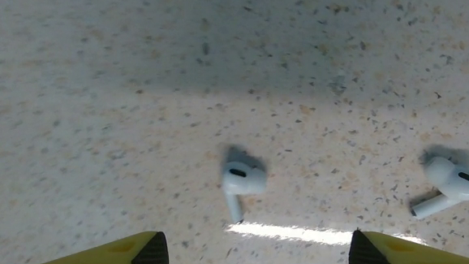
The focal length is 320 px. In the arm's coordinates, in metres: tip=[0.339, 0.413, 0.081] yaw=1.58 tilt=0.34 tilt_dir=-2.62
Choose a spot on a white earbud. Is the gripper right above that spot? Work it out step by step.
White earbud: pixel (241, 179)
Going straight down, the gripper lands at: (281, 178)
Error right in the picture ≈ -0.017 m
Error up in the picture ≈ 0.003 m
Picture right, in the arm's axes = (cos(yaw), sin(yaw)) = (cos(1.58), sin(1.58)) = (-0.009, 1.000)
Picture up, in the arm's axes = (-sin(yaw), cos(yaw)) = (-1.000, -0.009)
Move = error right × picture right + error up × picture up = -0.017 × (-0.009, 1.000) + 0.003 × (-1.000, -0.009) = (-0.003, -0.017) m
Goal = tip + move = (0.339, 0.413) + (-0.003, -0.017) = (0.336, 0.396) m
Distance to move = √((-0.003)² + (-0.017)²) = 0.017 m
Lined up (within 0.02 m)? 0.017 < 0.02, so yes
